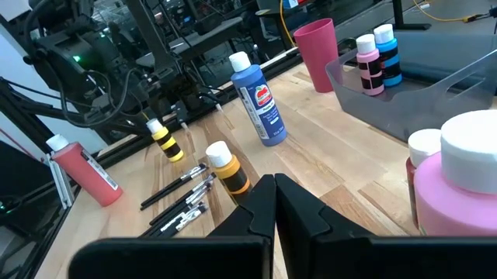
In this photo, which way must the red cup travel vertically to reach the red bottle at (73, 158): up or down?
[1] down [2] up
=> 1
Can you tell me if the red bottle at (73, 158) is narrow enough for a gripper that opens to 3cm?
[1] No [2] Yes
=> 1
The blue bottle at (247, 77) won't move. To reach it, does the red bottle at (73, 158) go up or down in the image?
[1] up [2] down
=> 1
The red bottle at (73, 158) doesn't move. Which way, right or left, does the blue bottle at (247, 77) need to travel in the image to reach it?
[1] left [2] right
=> 1
In the photo, does the red cup lie right or left of the red bottle at (73, 158)?
[1] left [2] right
=> 2
Is the blue bottle at (247, 77) less than 2cm wide from edge to edge?
[1] Yes [2] No
=> 2
